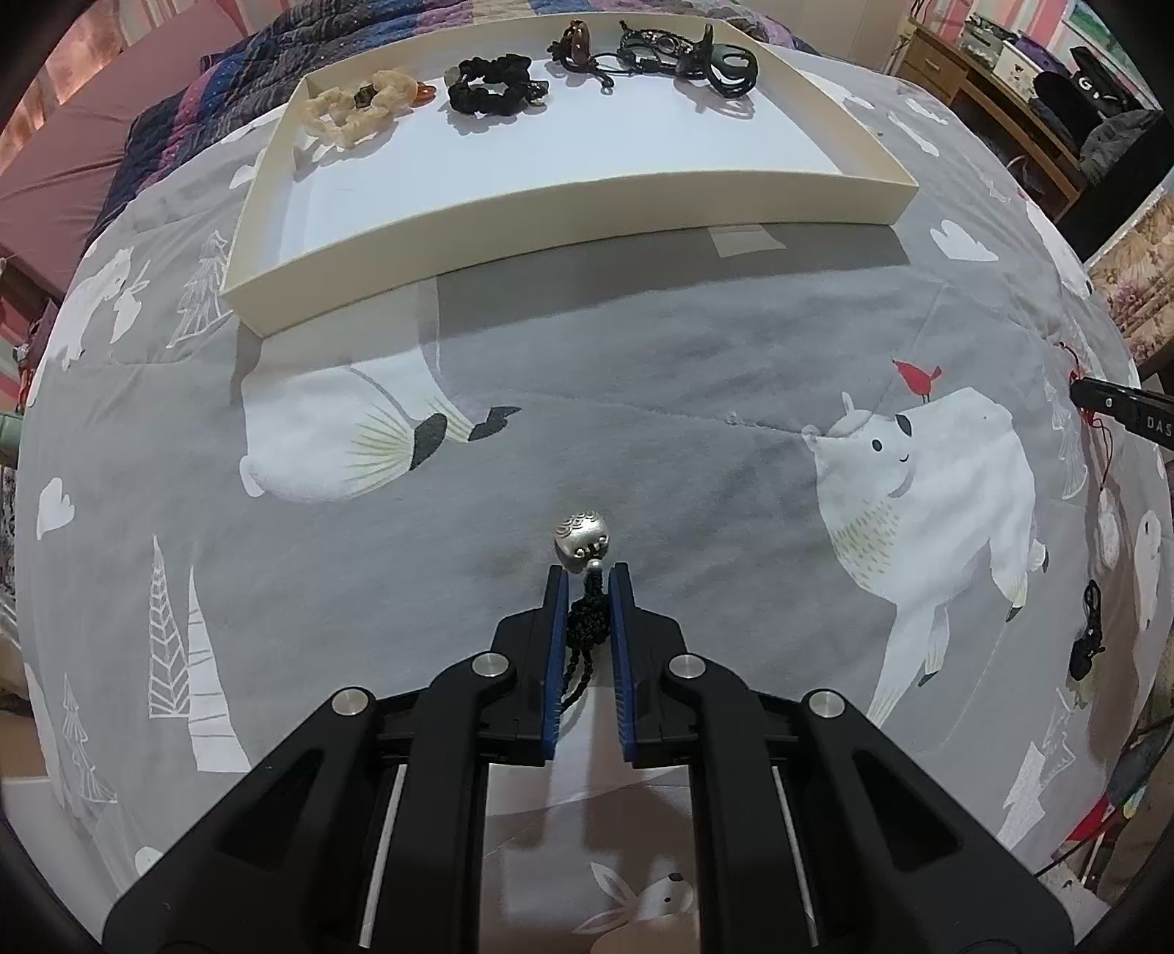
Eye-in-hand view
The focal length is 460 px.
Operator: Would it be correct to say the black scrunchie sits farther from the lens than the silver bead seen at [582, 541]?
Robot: Yes
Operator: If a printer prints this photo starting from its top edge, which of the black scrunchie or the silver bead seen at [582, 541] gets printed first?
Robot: The black scrunchie
